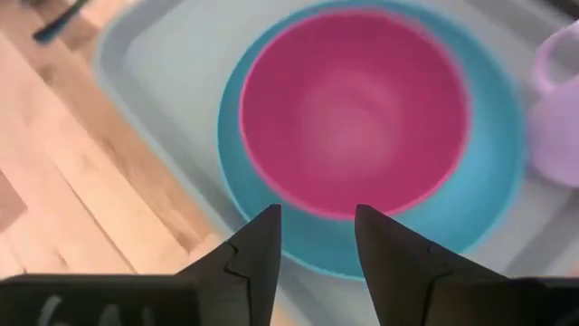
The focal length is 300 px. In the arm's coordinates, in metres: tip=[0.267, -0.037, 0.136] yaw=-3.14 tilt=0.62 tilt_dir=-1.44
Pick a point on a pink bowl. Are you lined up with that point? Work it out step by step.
Pink bowl: at (355, 108)
Where the gripper would land, going straight down: (319, 229)
Gap right in the image ≈ 0.032 m
Gap up in the image ≈ 0.098 m
Image right, in the arm's axes = (cos(yaw), sin(yaw)) = (cos(-3.14), sin(-3.14)) = (-1.000, -0.002)
Image up, in the arm's axes = (-sin(yaw), cos(yaw)) = (0.002, -1.000)
Move = gap right × image right + gap up × image up = 0.032 × (-1.000, -0.002) + 0.098 × (0.002, -1.000) = (-0.032, -0.098) m
New position = tip + move = (0.267, -0.037) + (-0.032, -0.098) = (0.235, -0.135) m
Distance to move = √((-0.032)² + (-0.098)²) = 0.103 m
Lined up (within 0.02 m)? 0.103 ≥ 0.02, so no
